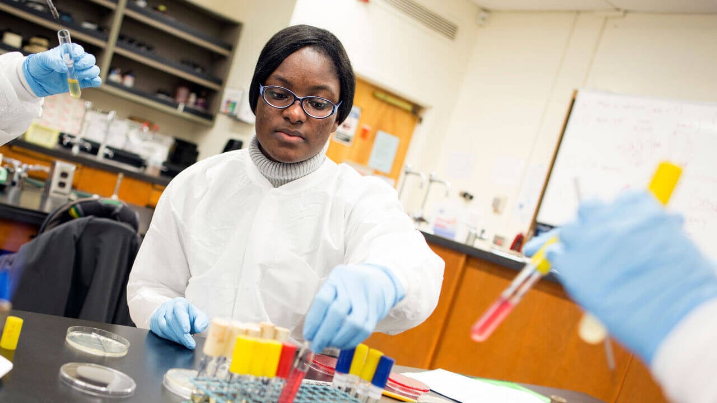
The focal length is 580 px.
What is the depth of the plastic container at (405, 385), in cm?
112.6
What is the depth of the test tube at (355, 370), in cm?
89.2
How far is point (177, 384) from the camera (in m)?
0.835
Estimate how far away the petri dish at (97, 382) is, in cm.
76.6
